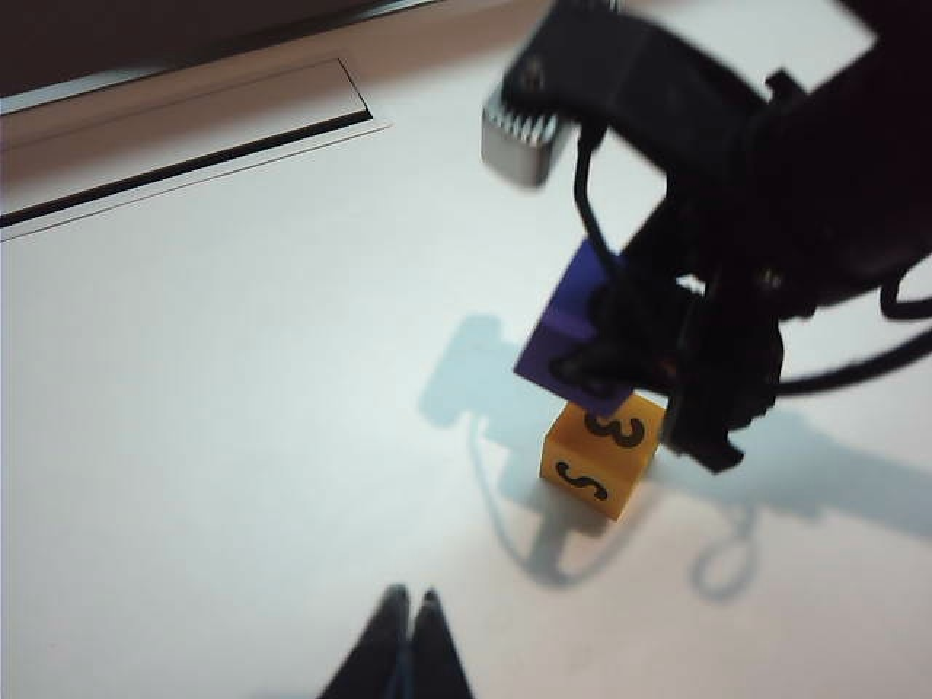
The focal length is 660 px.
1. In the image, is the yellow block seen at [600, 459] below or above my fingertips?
In the image, the yellow block seen at [600, 459] is above the fingertips.
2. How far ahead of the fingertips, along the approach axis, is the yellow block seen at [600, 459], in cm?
20.4 cm more.
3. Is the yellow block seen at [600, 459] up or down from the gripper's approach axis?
In the gripper frame, pointing straight at the yellow block seen at [600, 459] requires the gripper to move down.
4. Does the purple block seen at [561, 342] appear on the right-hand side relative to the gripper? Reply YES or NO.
YES.
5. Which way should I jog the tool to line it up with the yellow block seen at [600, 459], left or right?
Right.
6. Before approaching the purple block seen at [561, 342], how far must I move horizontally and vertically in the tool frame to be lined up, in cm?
It's 4.2 cm to the right and 5.2 cm down.
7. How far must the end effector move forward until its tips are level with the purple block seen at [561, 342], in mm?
Close to 180 mm.
